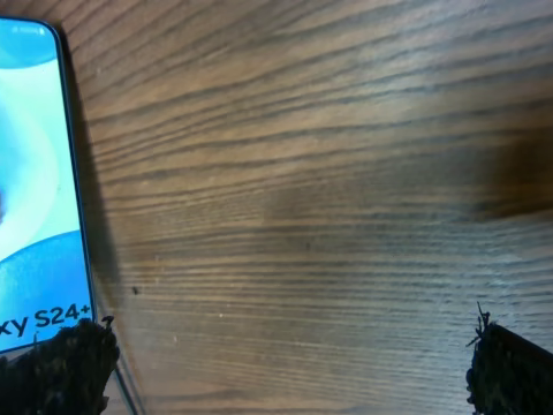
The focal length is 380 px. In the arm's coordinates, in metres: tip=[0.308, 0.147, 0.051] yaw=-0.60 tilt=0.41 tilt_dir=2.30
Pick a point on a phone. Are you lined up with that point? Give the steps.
Phone: pixel (9, 269)
Spot straight below the gripper: (359, 247)
Error right in the picture ≈ -0.161 m
Error up in the picture ≈ -0.024 m
Picture right, in the arm's axes = (cos(yaw), sin(yaw)) = (cos(-0.60), sin(-0.60)) = (0.825, -0.565)
Picture up, in the arm's axes = (-sin(yaw), cos(yaw)) = (0.565, 0.825)
Move = error right × picture right + error up × picture up = -0.161 × (0.825, -0.565) + (-0.024) × (0.565, 0.825) = (-0.146, 0.071) m
Goal = tip + move = (0.308, 0.147) + (-0.146, 0.071) = (0.162, 0.218) m
Distance to move = √((-0.146)² + 0.071²) = 0.162 m
Lined up (within 0.02 m)? 0.162 ≥ 0.02, so no
